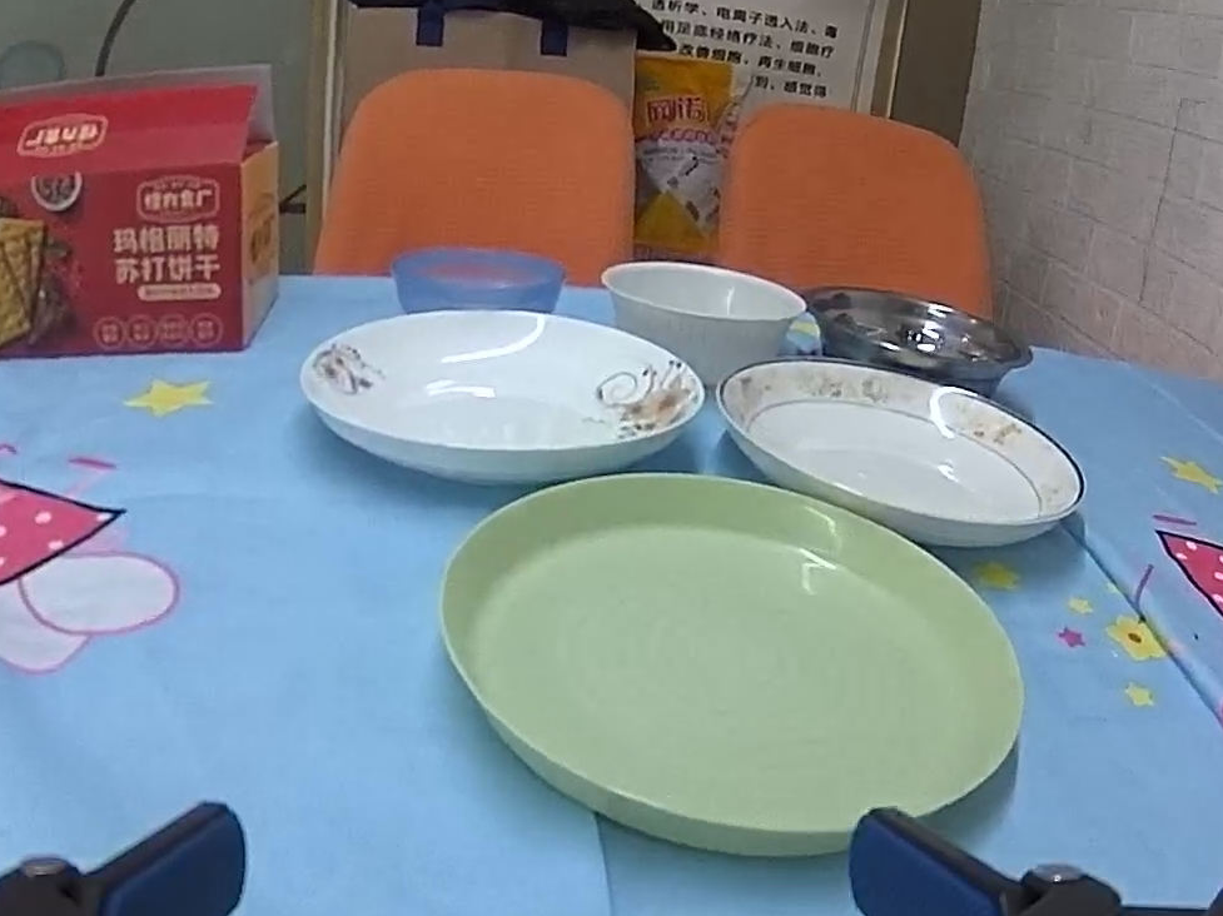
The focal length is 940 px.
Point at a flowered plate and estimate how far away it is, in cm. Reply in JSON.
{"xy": [488, 397], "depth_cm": 45.1}
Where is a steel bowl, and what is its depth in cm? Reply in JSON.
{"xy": [905, 323], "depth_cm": 54.3}
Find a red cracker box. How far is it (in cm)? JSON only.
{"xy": [99, 215], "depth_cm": 43.6}
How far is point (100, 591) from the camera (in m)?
0.287
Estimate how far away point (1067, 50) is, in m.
1.003
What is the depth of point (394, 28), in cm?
112.6
